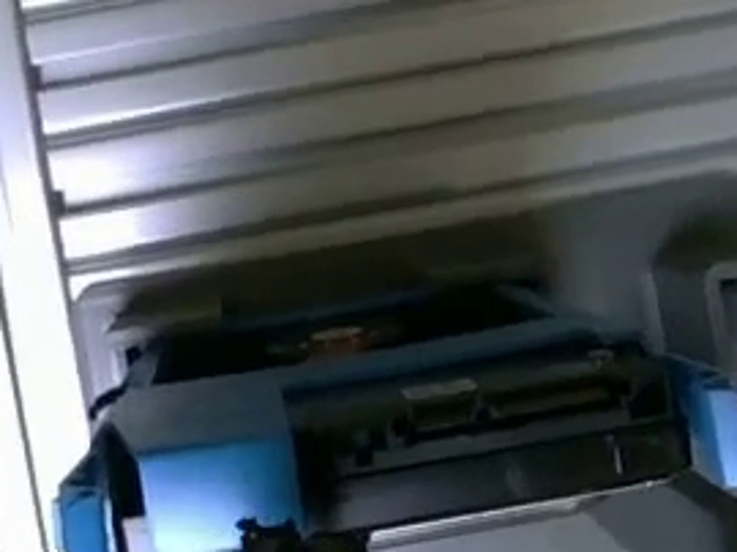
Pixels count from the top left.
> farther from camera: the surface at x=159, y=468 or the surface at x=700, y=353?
The surface at x=700, y=353
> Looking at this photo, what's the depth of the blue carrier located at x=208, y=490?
179 millimeters
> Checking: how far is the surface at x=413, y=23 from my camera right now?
335 millimeters
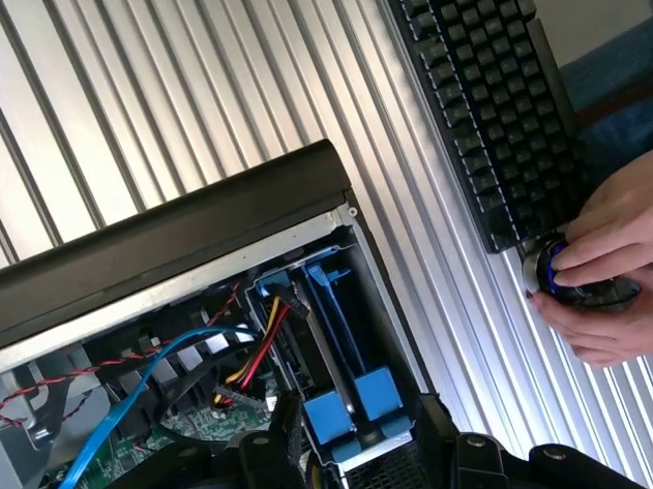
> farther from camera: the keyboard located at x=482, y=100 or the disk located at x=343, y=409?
The keyboard
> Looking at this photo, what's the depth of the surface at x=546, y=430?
421 millimeters
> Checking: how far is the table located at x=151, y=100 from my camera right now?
373 millimeters
